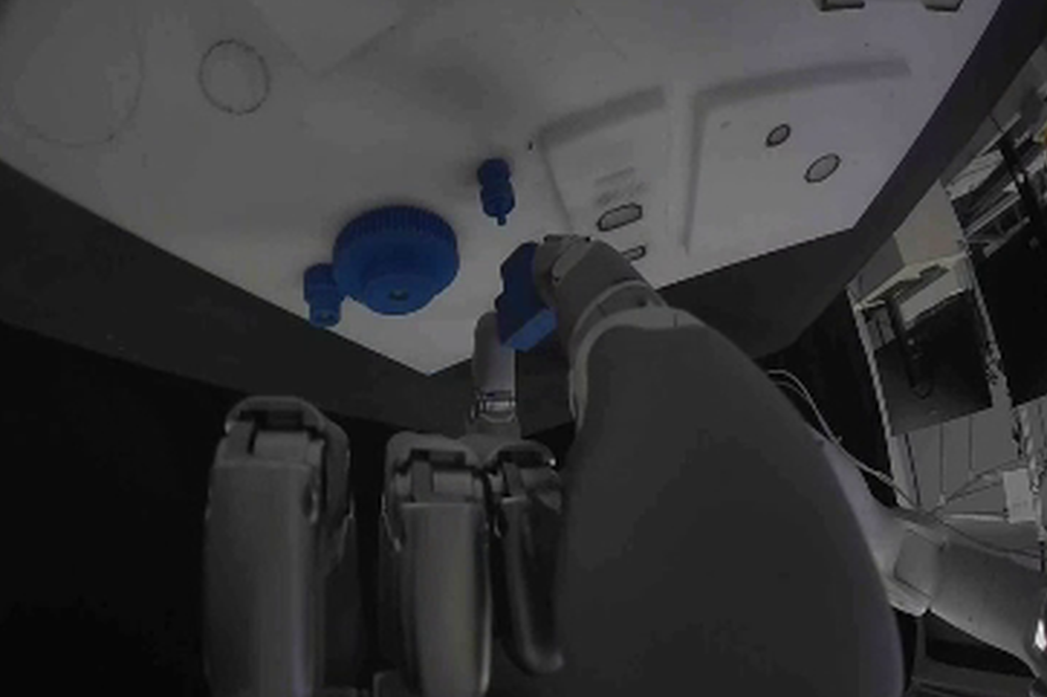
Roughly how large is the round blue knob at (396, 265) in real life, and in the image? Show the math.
Real size ≈ 4.8 cm
Edges: (396, 206), (396, 316)
Apparent size = 316 − 206 = 110 px
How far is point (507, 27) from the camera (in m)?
0.10
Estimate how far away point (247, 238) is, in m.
0.13
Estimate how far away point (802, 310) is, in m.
0.45
